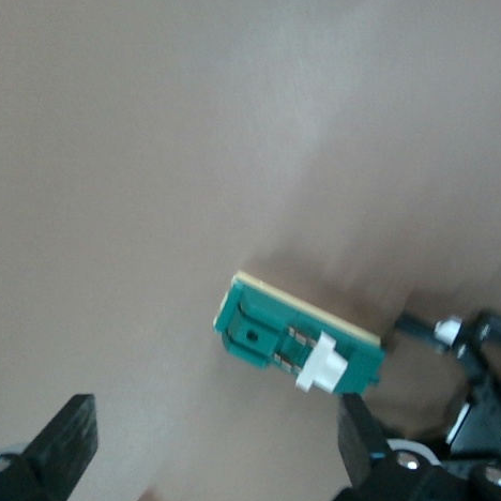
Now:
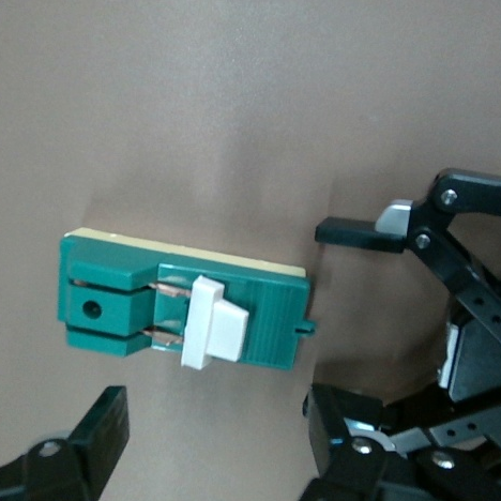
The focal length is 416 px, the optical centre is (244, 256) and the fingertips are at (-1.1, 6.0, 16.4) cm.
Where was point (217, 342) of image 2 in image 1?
[323, 377]
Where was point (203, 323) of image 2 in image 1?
[318, 363]
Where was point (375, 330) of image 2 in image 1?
[413, 390]
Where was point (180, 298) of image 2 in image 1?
[303, 340]
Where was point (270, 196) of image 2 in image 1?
[372, 289]
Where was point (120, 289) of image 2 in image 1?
[274, 328]
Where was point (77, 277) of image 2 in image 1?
[250, 315]
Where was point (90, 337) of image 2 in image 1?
[245, 352]
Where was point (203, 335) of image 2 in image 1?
[315, 371]
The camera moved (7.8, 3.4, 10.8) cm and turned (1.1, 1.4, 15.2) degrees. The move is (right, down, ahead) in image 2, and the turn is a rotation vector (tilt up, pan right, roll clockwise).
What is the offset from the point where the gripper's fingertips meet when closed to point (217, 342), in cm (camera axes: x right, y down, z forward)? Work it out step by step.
Match in image 1: (323, 377)
Lens distortion: small
Without the rotation = (323, 377) rotated by (-1.1, -1.4, -15.2) degrees = (343, 361)
Parallax in x = 343 - 217 = 126 px
Pixels from centre = 343 - 244 = 99 px
Depth = (focal length * move right - pixels from centre * move ahead) / parallax = (416 * 7.8 - 99 * 10.8) / 126 = (3244.8 - 1069.2) / 126 = 2175.6 / 126 = 17.3 cm
Right of the camera = (x - centre x) * depth / focal length = (217 - 244) * 17.3 / 416 = -1.1 cm
Down from the camera = (y - centre y) * depth / focal length = (342 - 256) * 17.3 / 416 = 3.6 cm
From the fingertips = (right, down, depth) - fingertips = (-1.1, 3.6, 17.3) - (-1.1, 6.0, 16.4) = (0.0, -2.4, 0.9) cm
Between the fingers? no
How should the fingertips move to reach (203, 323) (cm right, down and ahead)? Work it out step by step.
Match in image 1: (318, 363)
Lens distortion: small
Without the rotation = (318, 363) rotated by (-1.1, -1.4, -15.2) degrees = (334, 349)
Parallax in x = 334 - 203 = 131 px
Pixels from centre = 334 - 244 = 90 px
Depth = (focal length * move right - pixels from centre * move ahead) / parallax = (416 * 7.8 - 90 * 10.8) / 131 = (3244.8 - 972) / 131 = 2272.8 / 131 = 17.3 cm
Right of the camera = (x - centre x) * depth / focal length = (203 - 244) * 17.3 / 416 = -1.7 cm
Down from the camera = (y - centre y) * depth / focal length = (323 - 256) * 17.3 / 416 = 2.8 cm
From the fingertips = (right, down, depth) - fingertips = (-1.7, 2.8, 17.3) - (-1.1, 6.0, 16.4) = (-0.6, -3.2, 0.9) cm
Between the fingers? no
